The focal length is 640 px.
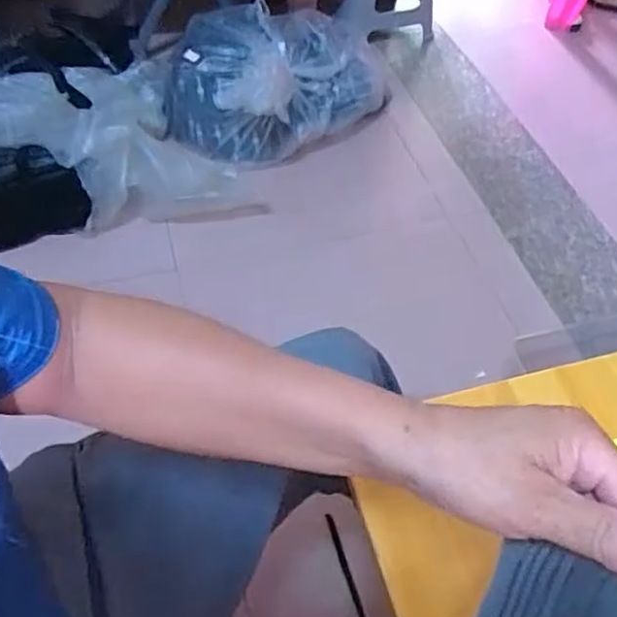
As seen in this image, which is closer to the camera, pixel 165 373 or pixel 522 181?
pixel 165 373

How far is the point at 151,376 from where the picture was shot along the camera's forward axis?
378 millimetres

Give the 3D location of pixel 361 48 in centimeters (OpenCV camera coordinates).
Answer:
(13.1, -64.8, 151.4)

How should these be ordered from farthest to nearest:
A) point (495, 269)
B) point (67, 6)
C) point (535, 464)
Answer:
point (67, 6) > point (495, 269) > point (535, 464)

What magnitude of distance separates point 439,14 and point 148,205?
4.930 ft

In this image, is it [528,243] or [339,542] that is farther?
[528,243]

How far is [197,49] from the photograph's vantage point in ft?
4.476

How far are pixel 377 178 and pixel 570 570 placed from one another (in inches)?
47.45

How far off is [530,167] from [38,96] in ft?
3.641

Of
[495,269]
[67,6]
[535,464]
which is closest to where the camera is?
[535,464]

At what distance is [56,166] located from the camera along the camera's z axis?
122.3 cm

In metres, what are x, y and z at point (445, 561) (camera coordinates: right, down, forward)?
(0.101, 0.181, 0.491)

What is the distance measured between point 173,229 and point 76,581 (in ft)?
3.123

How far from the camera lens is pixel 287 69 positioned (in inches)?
54.57

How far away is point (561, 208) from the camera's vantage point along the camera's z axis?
1.421 m

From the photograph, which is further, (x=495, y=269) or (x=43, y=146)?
(x=495, y=269)

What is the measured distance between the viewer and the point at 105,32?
155.1cm

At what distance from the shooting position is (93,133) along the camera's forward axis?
1.221 meters

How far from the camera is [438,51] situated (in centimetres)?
181.9

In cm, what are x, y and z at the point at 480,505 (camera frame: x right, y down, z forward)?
(8.1, 9.0, 31.0)

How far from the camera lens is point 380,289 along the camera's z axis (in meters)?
1.447

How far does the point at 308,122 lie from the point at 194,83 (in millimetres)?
267

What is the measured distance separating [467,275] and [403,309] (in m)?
0.164
